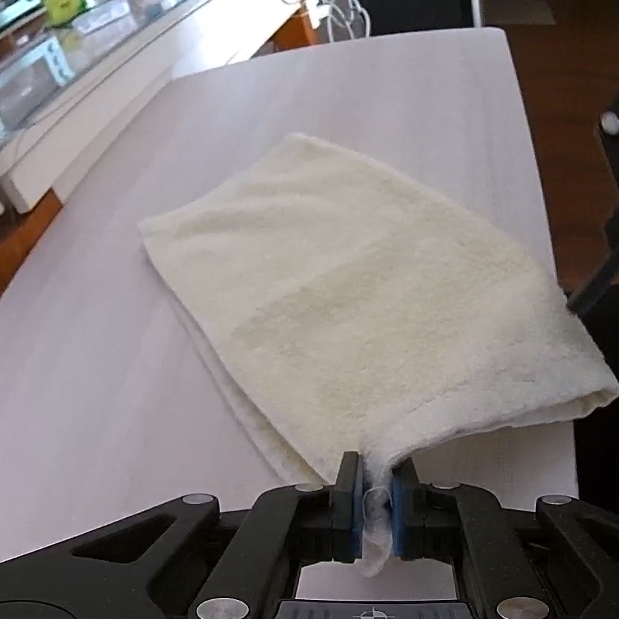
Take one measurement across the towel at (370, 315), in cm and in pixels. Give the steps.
True size ≈ 14.7 cm
Opposite edges: (235, 413), (494, 226)
Size in pixels = sqrt((494 - 235)^2 + (413 - 226)^2) = 319 px
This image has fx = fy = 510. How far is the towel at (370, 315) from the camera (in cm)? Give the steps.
Distance from the camera = focal length * true size / size in pixels = 510 * 14.7 / 319 = 23.5 cm
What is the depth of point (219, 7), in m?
0.595
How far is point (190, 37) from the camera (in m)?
0.540
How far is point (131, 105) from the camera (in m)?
0.463
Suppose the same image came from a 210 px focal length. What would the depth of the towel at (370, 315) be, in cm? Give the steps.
Distance from the camera = focal length * true size / size in pixels = 210 * 14.7 / 319 = 9.7 cm
